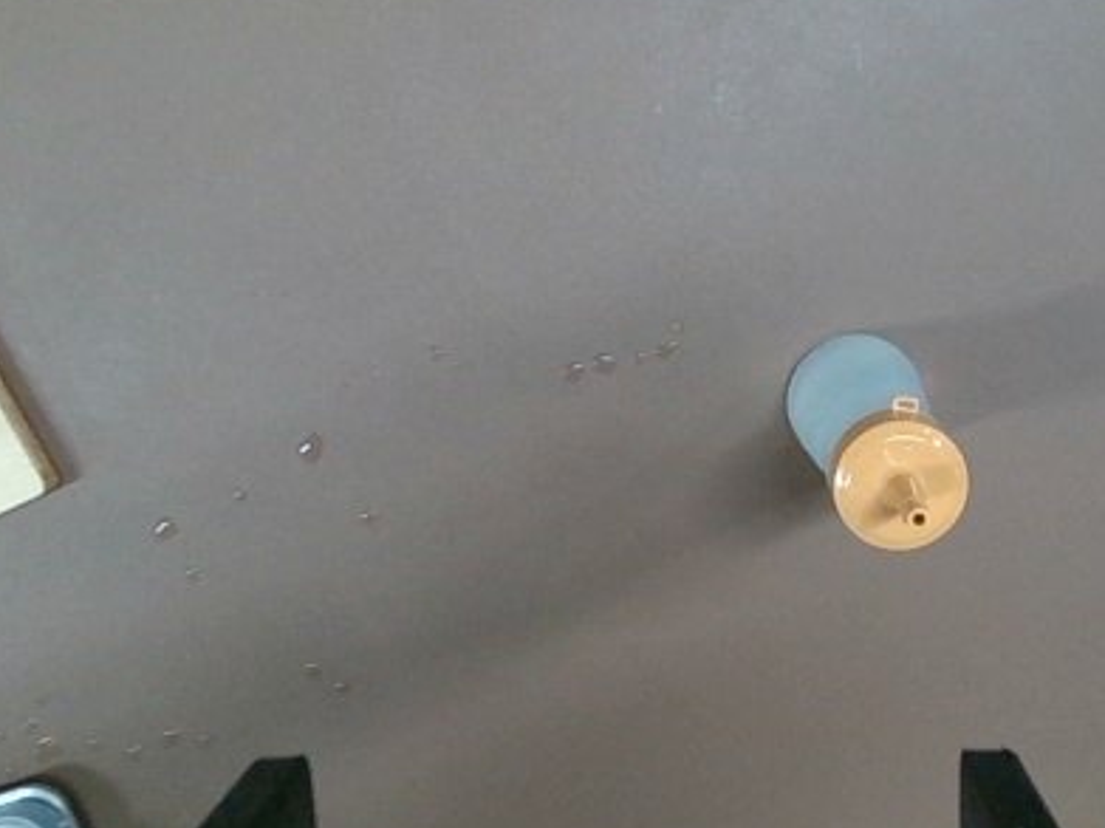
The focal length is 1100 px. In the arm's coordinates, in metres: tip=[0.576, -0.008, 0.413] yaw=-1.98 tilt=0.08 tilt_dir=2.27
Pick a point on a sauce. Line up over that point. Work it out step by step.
Sauce: pixel (891, 464)
Where the gripper would land: (712, 334)
Gap right in the picture ≈ 0.073 m
Gap up in the picture ≈ -0.026 m
Picture right, in the arm's axes = (cos(yaw), sin(yaw)) = (cos(-1.98), sin(-1.98)) = (-0.398, -0.917)
Picture up, in the arm's axes = (-sin(yaw), cos(yaw)) = (0.917, -0.398)
Move = gap right × picture right + gap up × picture up = 0.073 × (-0.398, -0.917) + (-0.026) × (0.917, -0.398) = (-0.053, -0.057) m
Goal = tip + move = (0.576, -0.008) + (-0.053, -0.057) = (0.523, -0.065) m
Distance to move = √((-0.053)² + (-0.057)²) = 0.078 m
Lined up before the move (within 0.02 m)? 0.078 ≥ 0.02, so no
